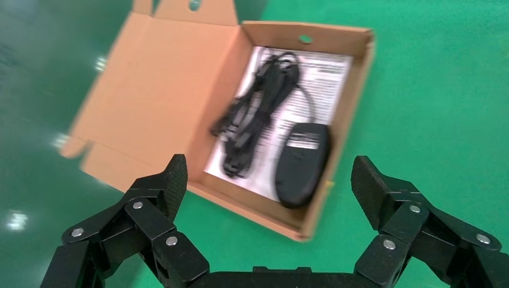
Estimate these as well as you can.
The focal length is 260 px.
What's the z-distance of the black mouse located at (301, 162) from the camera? 29 cm
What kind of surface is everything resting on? A smooth green surface
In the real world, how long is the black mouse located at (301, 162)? 10 cm
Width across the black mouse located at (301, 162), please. 5 cm
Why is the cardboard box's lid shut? It isn't; the lid is open
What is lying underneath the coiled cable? Paper
